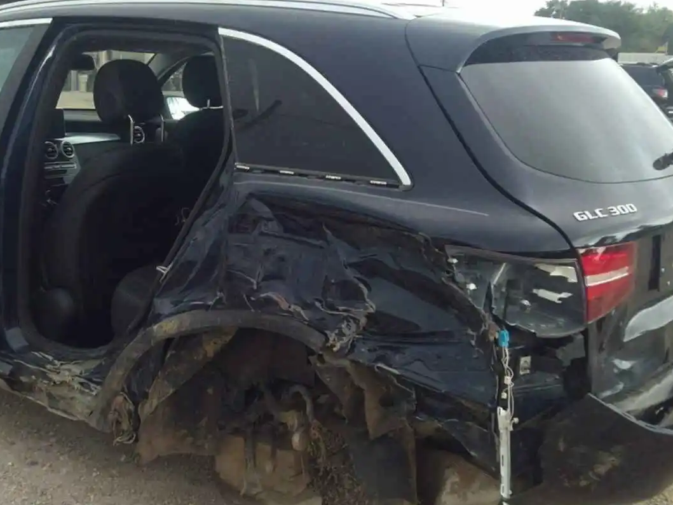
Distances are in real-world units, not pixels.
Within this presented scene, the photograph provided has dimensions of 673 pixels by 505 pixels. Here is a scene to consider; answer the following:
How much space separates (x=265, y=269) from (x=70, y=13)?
149cm

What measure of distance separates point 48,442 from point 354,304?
1848 millimetres

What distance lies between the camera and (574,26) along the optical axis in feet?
9.92

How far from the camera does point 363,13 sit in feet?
8.94

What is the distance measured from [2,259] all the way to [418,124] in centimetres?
179

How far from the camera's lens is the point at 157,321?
2769mm

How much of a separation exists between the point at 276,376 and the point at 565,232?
999mm

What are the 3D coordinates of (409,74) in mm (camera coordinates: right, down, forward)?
(204, -506, 2541)

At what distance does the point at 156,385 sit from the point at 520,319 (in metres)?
1.20

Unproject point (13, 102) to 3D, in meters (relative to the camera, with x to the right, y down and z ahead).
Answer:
(-1.26, -0.59, 3.32)

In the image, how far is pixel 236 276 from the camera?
2.58 metres

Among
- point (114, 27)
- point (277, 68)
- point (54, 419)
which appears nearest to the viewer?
point (277, 68)

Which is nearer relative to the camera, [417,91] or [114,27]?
[417,91]

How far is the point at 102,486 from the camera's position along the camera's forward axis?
327 cm

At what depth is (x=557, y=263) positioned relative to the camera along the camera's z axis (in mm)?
2255

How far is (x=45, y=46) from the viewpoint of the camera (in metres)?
3.33

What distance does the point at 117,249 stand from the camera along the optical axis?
3591 millimetres

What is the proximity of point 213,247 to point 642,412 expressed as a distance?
1334 millimetres

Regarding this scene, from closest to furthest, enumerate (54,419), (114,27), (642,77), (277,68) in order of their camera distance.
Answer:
1. (277,68)
2. (114,27)
3. (54,419)
4. (642,77)

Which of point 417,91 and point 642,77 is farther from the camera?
point 642,77

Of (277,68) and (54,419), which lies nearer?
(277,68)

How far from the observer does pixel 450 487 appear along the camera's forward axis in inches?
100.0

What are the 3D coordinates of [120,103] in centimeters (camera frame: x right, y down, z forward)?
(-94, -65, 373)
